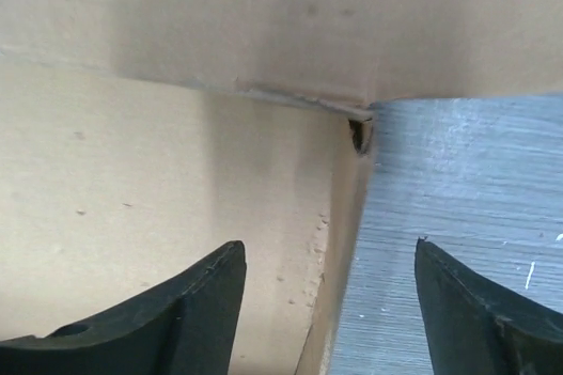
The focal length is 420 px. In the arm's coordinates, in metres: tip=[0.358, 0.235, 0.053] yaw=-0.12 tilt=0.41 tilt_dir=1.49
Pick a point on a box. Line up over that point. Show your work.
Box: pixel (128, 176)
Where the gripper would land: (329, 200)
Error right in the image ~ -0.086 m
Error up in the image ~ 0.012 m
Image right, in the arm's axes = (cos(yaw), sin(yaw)) = (cos(-0.12), sin(-0.12)) = (0.993, -0.120)
Image up, in the arm's axes = (-sin(yaw), cos(yaw)) = (0.120, 0.993)
Move = error right * image right + error up * image up = -0.086 * (0.993, -0.120) + 0.012 * (0.120, 0.993) = (-0.084, 0.022) m
New position = tip + move = (0.358, 0.235) + (-0.084, 0.022) = (0.274, 0.257) m
Length of the move = sqrt((-0.084)**2 + 0.022**2) = 0.087 m
Lined up to begin with (within 0.02 m)? 0.087 >= 0.02, so no
